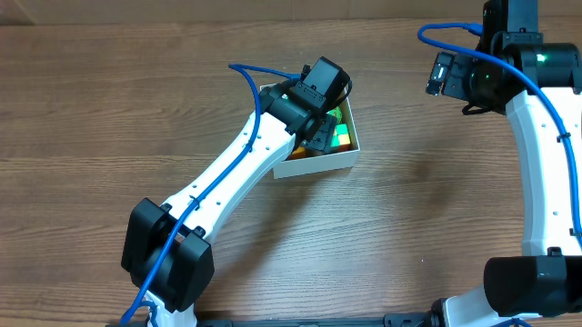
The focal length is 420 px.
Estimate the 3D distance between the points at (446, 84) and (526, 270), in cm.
32.0
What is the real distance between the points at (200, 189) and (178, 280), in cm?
10.0
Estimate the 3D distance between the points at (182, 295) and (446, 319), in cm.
44.1
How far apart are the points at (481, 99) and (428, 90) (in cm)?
8.6
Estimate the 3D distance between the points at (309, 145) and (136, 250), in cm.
35.3
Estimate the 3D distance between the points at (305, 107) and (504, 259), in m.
0.294
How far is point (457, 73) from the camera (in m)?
0.639
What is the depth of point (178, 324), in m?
0.617
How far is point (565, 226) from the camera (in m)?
0.413
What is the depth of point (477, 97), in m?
0.611
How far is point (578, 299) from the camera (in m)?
0.436
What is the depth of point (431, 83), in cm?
66.9
